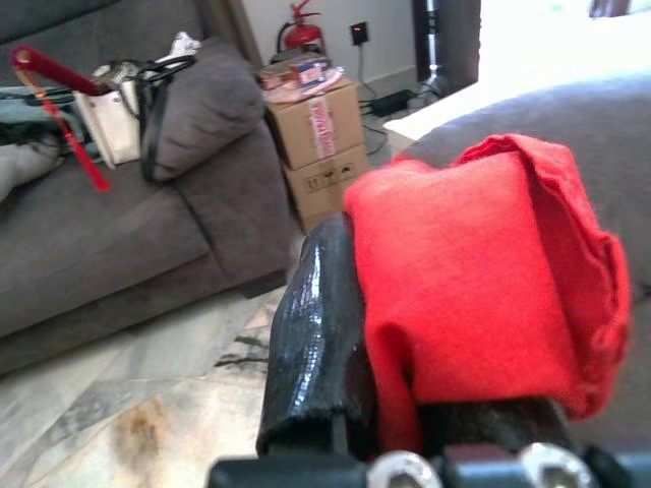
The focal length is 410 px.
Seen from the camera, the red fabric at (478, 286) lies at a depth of 0.055 metres.
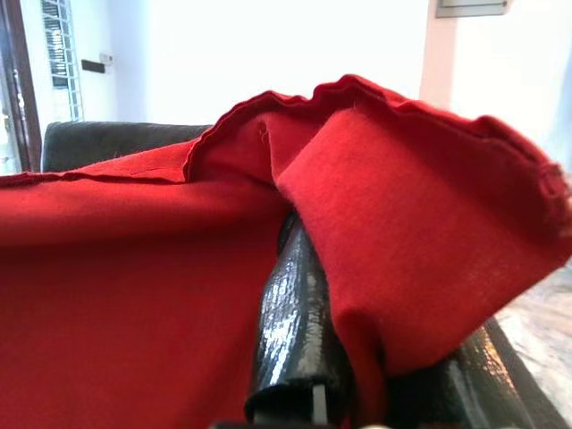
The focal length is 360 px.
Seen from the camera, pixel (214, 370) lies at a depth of 0.091 metres.
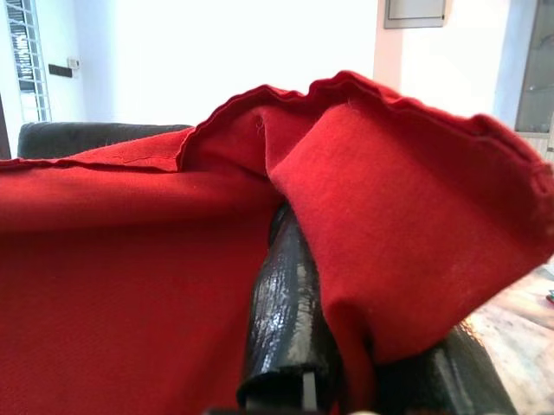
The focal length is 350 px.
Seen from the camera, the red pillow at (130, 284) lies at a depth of 0.097 metres.
